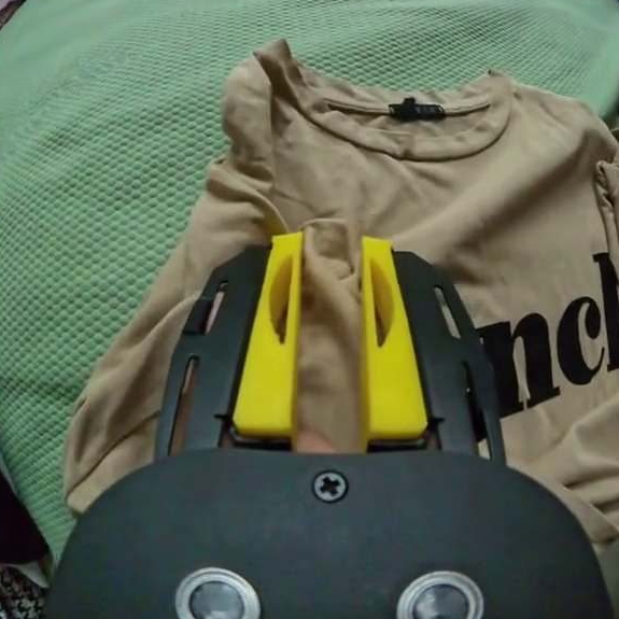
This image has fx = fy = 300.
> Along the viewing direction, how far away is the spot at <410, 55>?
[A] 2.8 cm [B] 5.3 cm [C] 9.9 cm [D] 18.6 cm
[D] 18.6 cm
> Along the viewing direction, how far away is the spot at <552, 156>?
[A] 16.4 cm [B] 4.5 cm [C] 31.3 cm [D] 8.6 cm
[A] 16.4 cm
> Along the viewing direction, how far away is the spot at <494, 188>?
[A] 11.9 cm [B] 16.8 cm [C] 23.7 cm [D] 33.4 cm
[B] 16.8 cm
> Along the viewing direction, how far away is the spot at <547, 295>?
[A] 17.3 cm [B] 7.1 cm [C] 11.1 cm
[A] 17.3 cm
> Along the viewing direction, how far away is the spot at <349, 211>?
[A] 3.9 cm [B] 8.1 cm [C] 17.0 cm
[C] 17.0 cm
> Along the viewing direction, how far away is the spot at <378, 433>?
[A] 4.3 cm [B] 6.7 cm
[B] 6.7 cm
